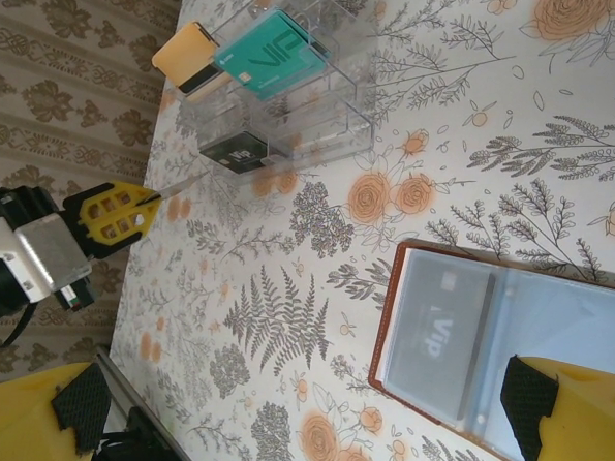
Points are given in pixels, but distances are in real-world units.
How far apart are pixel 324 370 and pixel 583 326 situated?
0.619ft

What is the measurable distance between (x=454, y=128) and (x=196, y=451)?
41.7cm

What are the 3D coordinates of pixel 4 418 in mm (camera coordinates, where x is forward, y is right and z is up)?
(65, -49, -31)

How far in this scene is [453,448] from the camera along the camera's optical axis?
0.24 meters

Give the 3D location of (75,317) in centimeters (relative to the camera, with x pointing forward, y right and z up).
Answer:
(70.4, -41.0, -15.5)

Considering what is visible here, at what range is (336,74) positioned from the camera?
0.37 meters

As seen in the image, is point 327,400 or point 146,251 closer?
point 327,400

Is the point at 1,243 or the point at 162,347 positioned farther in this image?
the point at 162,347

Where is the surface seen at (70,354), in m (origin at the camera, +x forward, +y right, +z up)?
(0.706, -0.420, -0.219)

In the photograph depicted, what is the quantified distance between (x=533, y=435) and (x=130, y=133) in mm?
776

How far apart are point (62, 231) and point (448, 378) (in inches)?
9.57

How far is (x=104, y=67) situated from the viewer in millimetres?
688

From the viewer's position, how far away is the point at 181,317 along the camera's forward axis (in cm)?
51.5

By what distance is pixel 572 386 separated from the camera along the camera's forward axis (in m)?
0.07

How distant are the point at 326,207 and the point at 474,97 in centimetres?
14.4

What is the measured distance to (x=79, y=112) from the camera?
26.38 inches

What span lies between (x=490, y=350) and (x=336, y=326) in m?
0.13

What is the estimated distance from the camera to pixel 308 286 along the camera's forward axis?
35.2cm

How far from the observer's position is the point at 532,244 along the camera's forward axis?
22.5cm

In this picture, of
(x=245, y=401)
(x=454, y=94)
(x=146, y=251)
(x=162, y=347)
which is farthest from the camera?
(x=146, y=251)

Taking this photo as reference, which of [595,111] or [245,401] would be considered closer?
[595,111]

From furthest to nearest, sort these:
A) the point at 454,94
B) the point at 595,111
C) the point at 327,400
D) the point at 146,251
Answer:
the point at 146,251, the point at 327,400, the point at 454,94, the point at 595,111

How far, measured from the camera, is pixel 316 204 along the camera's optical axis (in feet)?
1.18
